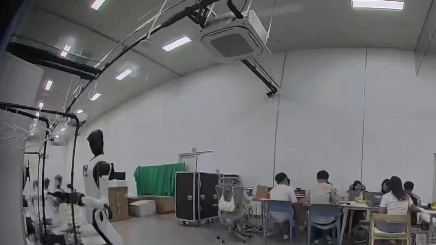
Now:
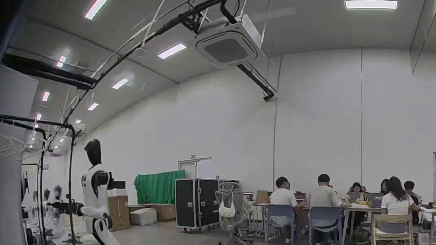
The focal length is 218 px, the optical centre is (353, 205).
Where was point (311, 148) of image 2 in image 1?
[312, 145]
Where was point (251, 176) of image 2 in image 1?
[251, 170]
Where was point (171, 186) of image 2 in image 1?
[171, 179]
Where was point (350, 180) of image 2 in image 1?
[350, 178]
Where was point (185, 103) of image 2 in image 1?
[187, 96]
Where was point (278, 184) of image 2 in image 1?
[278, 180]
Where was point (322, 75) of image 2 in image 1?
[326, 73]
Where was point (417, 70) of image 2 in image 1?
[420, 71]
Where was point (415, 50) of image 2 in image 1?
[420, 51]
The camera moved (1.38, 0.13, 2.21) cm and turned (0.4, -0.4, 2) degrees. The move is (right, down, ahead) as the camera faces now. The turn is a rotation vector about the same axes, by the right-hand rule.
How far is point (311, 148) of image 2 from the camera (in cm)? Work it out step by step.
Match in image 1: (312, 145)
Lens distortion: small
Without the rotation = (312, 145) rotated by (-0.4, 0.4, -2) degrees = (312, 148)
Disparity in x = 312 − 311 = 1 px, too small to triangulate
Estimated depth ≈ 595.2 cm
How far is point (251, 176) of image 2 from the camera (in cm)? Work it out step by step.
Match in image 1: (251, 170)
Lens distortion: too large to triangulate
Estimated depth ≈ 611.4 cm
